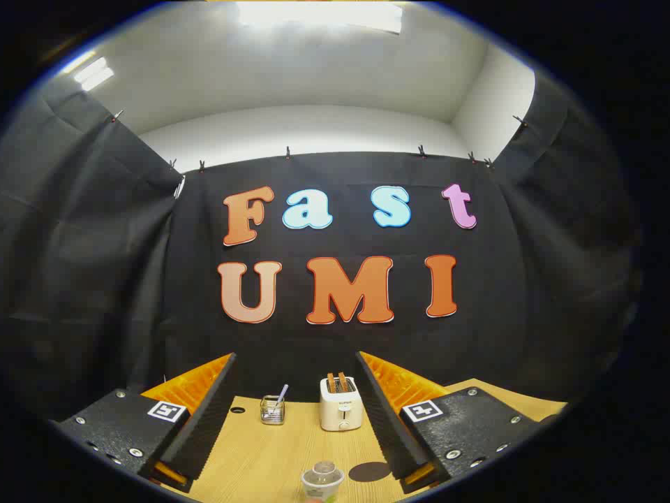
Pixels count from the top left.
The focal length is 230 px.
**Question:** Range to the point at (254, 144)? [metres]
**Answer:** about 1.698 metres

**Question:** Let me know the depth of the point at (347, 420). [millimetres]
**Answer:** about 425 millimetres

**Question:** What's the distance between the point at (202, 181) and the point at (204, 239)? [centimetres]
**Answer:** about 45.2 centimetres

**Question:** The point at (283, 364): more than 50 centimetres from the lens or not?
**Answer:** yes

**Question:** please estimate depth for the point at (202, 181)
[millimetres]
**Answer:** about 1091 millimetres

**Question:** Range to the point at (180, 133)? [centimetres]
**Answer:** about 175.3 centimetres

